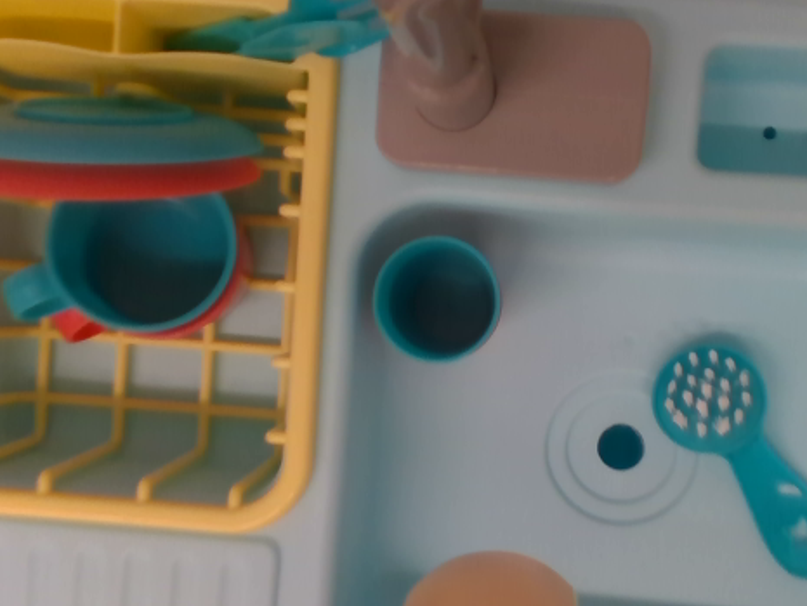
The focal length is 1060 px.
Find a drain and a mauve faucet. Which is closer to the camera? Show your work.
Drain: pixel (622, 447), depth ≈ 41.2 cm
Mauve faucet: pixel (441, 63), depth ≈ 26.2 cm
Compare the depths: 26.2 < 41.2
Closer: mauve faucet
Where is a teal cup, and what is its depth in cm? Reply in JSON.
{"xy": [436, 301], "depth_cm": 39.9}
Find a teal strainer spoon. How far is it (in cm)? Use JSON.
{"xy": [745, 445], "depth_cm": 38.5}
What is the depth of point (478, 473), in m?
0.413
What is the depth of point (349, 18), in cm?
32.0
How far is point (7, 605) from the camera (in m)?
0.363
